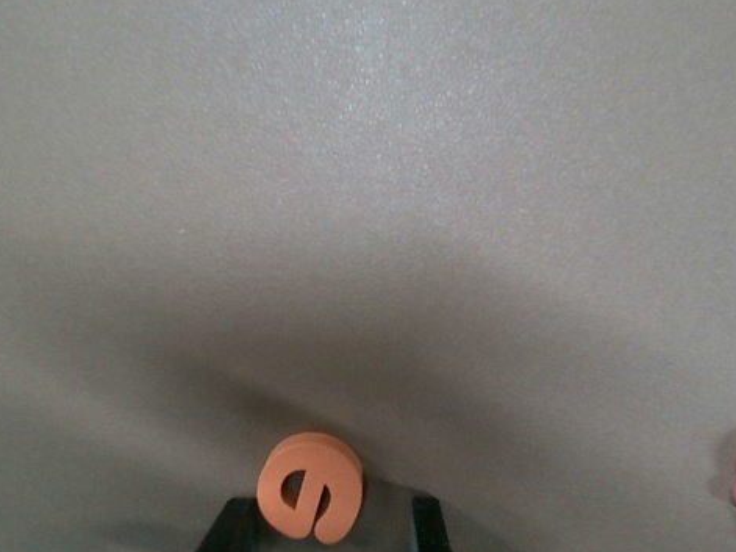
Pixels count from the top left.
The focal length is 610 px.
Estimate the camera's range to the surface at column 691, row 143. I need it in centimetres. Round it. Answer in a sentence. Along the camera's viewing axis, the surface at column 691, row 143 is 14 centimeters out.
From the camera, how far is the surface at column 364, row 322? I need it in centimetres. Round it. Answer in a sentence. The z-distance from the camera to the surface at column 364, row 322 is 15 centimeters.
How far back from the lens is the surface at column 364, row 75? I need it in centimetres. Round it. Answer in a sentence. Along the camera's viewing axis, the surface at column 364, row 75 is 14 centimeters out.
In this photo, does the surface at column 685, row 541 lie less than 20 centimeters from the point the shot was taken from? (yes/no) yes
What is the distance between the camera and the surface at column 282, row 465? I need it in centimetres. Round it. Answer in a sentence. Along the camera's viewing axis, the surface at column 282, row 465 is 14 centimeters out.
